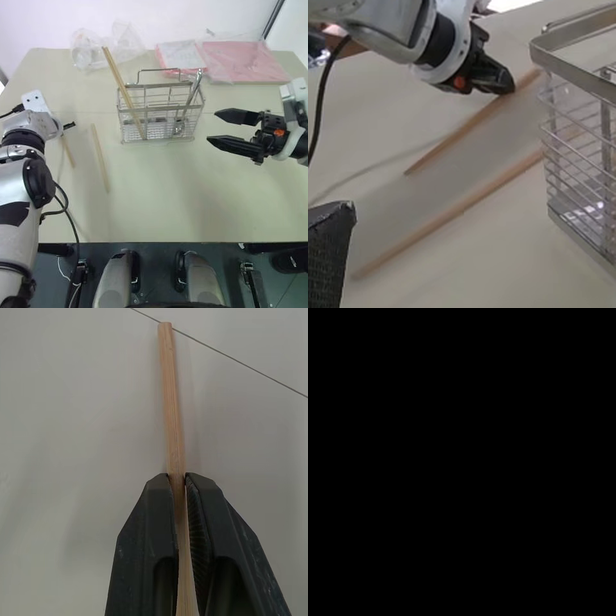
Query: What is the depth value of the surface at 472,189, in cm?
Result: 41.6 cm
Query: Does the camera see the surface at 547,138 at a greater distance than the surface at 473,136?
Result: Nope
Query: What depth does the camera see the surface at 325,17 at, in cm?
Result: 36.9 cm
